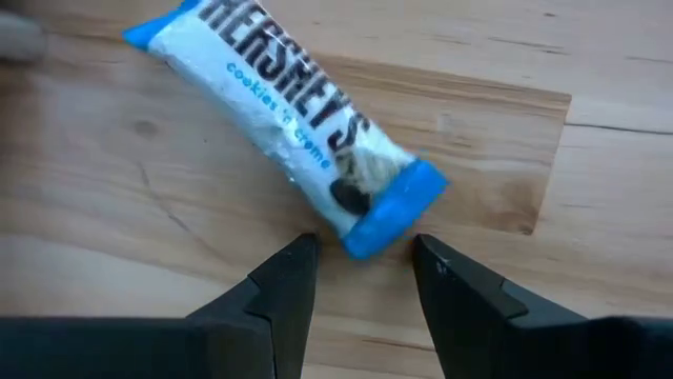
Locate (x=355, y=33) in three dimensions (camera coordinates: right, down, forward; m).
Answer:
(0.005, -0.046, 0.097)

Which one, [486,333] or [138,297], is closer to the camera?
[486,333]

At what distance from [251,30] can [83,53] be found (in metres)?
0.060

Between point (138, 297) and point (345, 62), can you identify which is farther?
point (138, 297)

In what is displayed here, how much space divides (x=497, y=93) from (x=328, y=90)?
0.050m

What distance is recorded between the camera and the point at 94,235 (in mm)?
116

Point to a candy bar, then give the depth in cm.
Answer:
(289,133), 8.7 cm

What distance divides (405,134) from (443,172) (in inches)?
0.65

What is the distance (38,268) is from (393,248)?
0.126 meters

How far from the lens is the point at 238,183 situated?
109mm

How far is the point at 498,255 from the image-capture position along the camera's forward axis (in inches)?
4.27

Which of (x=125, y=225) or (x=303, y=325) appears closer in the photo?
(x=303, y=325)

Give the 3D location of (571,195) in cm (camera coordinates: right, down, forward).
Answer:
(7.1, 0.1, 10.3)

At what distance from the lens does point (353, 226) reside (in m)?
0.093

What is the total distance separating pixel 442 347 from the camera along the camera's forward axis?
0.085 metres

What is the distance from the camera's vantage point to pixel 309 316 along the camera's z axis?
0.302 feet

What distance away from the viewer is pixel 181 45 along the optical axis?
83 mm

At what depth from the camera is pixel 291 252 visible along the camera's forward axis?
0.291 ft
